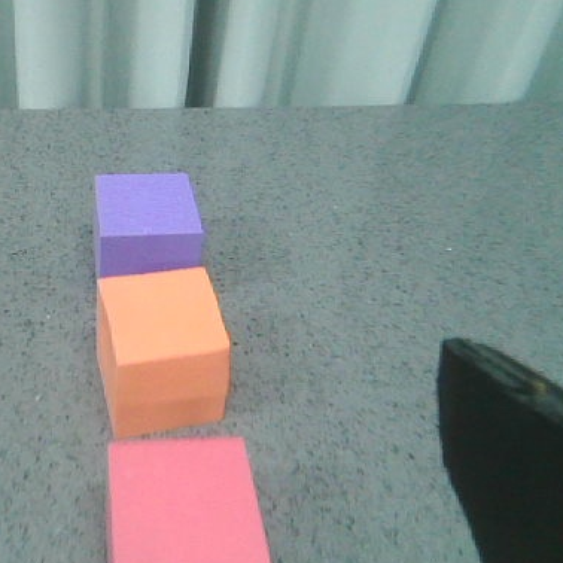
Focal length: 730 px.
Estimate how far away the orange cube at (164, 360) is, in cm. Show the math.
Actual size ~ 8.1 cm
Endpoints: (155, 273), (172, 427)
Size in pixels = sqrt((172 - 155)**2 + (427 - 273)**2) = 155 px
Depth = focal length * actual size / size in pixels = 730 * 8.1 / 155 = 38.1 cm
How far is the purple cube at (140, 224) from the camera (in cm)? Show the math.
Actual size ~ 6.1 cm
Endpoints: (96, 225), (200, 223)
Size in pixels = sqrt((200 - 96)**2 + (225 - 223)**2) = 104 px
Depth = focal length * actual size / size in pixels = 730 * 6.1 / 104 = 42.8 cm
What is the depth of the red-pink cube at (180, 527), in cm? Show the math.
Actual size ~ 6.0 cm
Endpoints: (107, 527), (262, 527)
Size in pixels = 262 - 107 = 155 px
Depth = focal length * actual size / size in pixels = 730 * 6.0 / 155 = 28.3 cm
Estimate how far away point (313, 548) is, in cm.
34.6
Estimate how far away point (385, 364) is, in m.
0.44
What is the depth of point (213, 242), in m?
0.51
